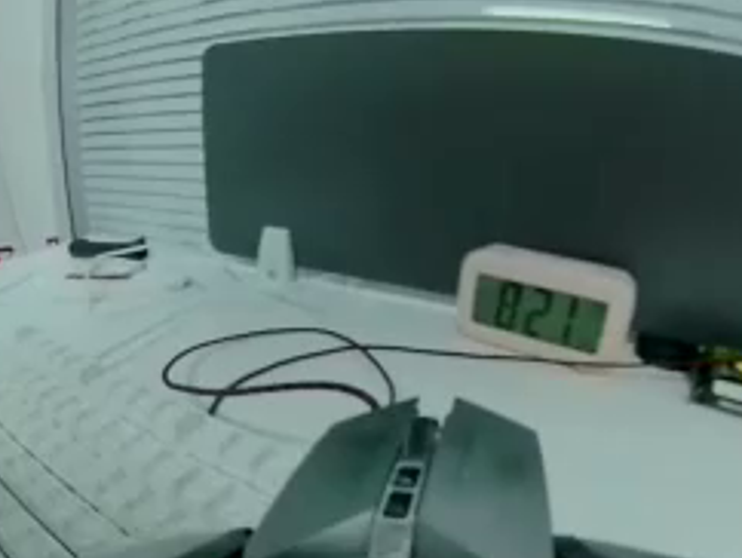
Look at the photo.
the small digital clock length (centimeters): 13.3
the small digital clock measured width (centimeters): 7.6
less depth (the small digital clock vs the white keyboard): white keyboard
